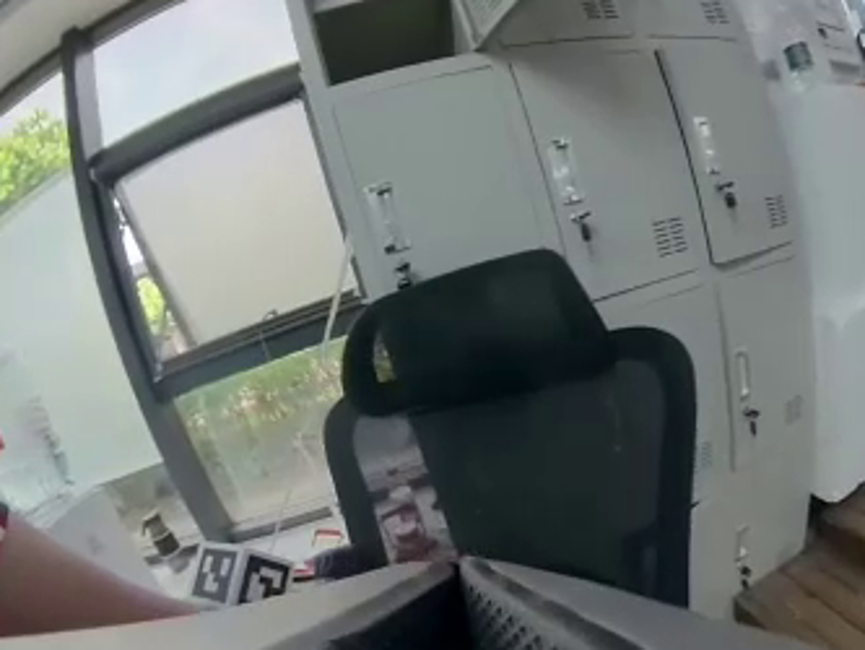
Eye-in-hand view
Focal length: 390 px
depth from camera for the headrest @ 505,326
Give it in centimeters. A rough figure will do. Somewhere near 49cm.
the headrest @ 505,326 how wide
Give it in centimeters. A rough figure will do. Best guess: 18cm.
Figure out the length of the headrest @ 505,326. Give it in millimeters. I'd say 331mm.
